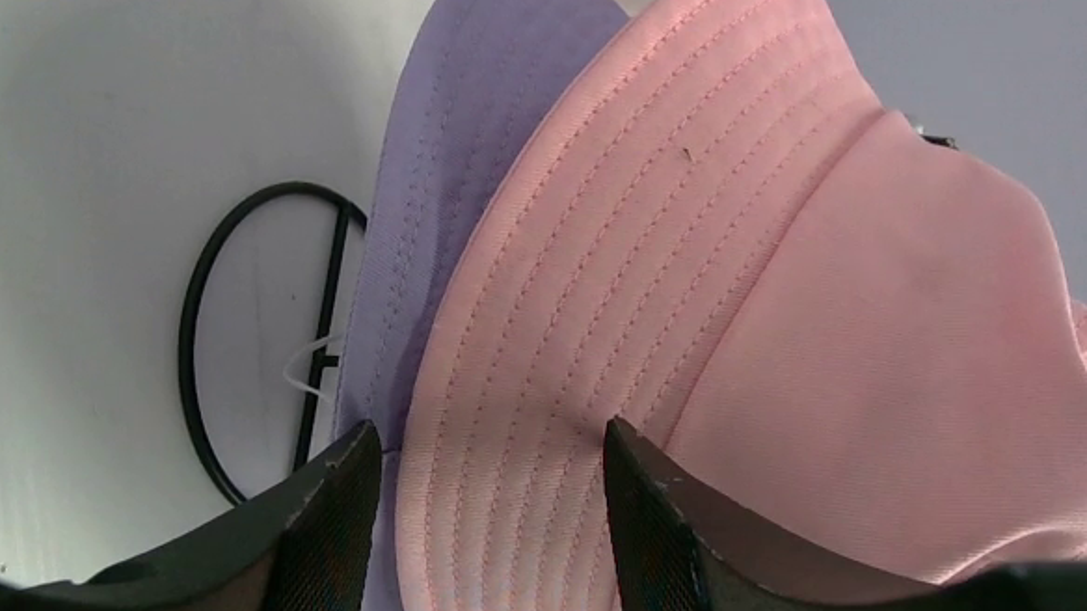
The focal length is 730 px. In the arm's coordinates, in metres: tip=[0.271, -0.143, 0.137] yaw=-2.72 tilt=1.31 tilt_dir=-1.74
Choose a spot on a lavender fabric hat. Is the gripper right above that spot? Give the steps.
Lavender fabric hat: at (518, 23)
Spot straight below the gripper: (488, 437)
Error right in the image: about 0.016 m
Error up in the image: about 0.094 m
Image right, in the arm's axes = (cos(yaw), sin(yaw)) = (cos(-2.72), sin(-2.72)) = (-0.912, -0.409)
Image up, in the arm's axes = (-sin(yaw), cos(yaw)) = (0.409, -0.912)
Move = error right * image right + error up * image up = 0.016 * (-0.912, -0.409) + 0.094 * (0.409, -0.912) = (0.024, -0.092) m
Target = tip + move = (0.271, -0.143) + (0.024, -0.092) = (0.295, -0.235) m
Distance to move = sqrt(0.024^2 + (-0.092)^2) = 0.095 m
Lined up (within 0.02 m)? 0.095 >= 0.02, so no
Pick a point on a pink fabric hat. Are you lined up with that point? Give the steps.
Pink fabric hat: at (724, 256)
Spot straight below the gripper: (488, 437)
Error right in the image: about 0.023 m
Error up in the image: about 0.037 m
Image right, in the arm's axes = (cos(yaw), sin(yaw)) = (cos(-2.72), sin(-2.72)) = (-0.912, -0.409)
Image up, in the arm's axes = (-sin(yaw), cos(yaw)) = (0.409, -0.912)
Move = error right * image right + error up * image up = 0.023 * (-0.912, -0.409) + 0.037 * (0.409, -0.912) = (-0.006, -0.043) m
Target = tip + move = (0.271, -0.143) + (-0.006, -0.043) = (0.265, -0.186) m
Distance to move = sqrt((-0.006)^2 + (-0.043)^2) = 0.043 m
Lined up (within 0.02 m)? 0.043 >= 0.02, so no
